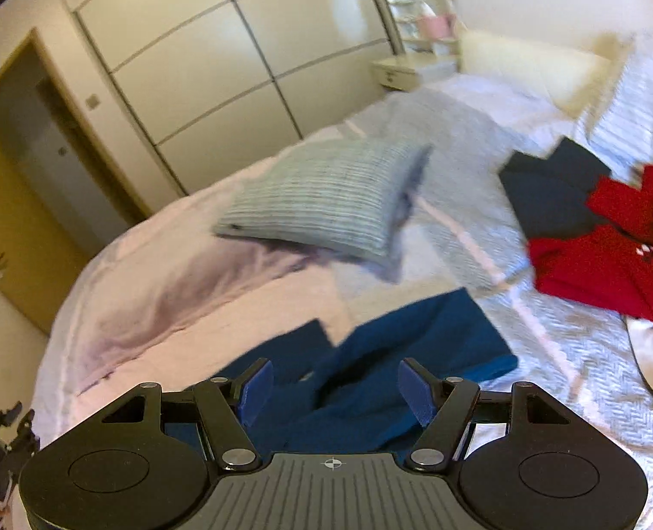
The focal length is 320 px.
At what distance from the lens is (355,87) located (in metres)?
1.904

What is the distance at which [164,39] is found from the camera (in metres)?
1.412

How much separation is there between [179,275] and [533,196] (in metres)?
0.776

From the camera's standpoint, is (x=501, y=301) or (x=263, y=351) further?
(x=263, y=351)

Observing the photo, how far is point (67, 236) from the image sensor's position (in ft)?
6.450

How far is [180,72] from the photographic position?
1582 millimetres

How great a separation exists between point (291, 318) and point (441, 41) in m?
1.548

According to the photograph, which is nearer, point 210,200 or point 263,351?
point 263,351

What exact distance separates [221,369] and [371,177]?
1.550 ft

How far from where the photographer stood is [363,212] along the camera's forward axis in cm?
57.4

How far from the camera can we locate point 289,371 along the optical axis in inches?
20.02

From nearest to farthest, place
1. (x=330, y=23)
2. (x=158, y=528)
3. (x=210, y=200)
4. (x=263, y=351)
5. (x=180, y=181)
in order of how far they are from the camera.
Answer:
(x=158, y=528) < (x=263, y=351) < (x=210, y=200) < (x=330, y=23) < (x=180, y=181)

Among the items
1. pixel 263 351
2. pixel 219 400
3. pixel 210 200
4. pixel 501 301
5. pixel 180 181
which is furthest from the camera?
pixel 180 181

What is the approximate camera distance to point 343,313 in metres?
0.570

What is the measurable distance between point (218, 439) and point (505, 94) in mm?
1080

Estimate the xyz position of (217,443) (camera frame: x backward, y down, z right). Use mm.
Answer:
(-60, 39, -25)

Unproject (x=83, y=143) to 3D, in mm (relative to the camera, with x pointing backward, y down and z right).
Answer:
(-2438, -1311, -2515)

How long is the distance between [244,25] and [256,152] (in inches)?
35.08

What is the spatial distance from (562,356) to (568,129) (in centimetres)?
52.4

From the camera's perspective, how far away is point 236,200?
723 millimetres

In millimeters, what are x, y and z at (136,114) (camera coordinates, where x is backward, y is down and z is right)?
(-1641, -999, -1226)

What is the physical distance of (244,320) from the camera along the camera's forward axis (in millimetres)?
640

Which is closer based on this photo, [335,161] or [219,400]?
[219,400]
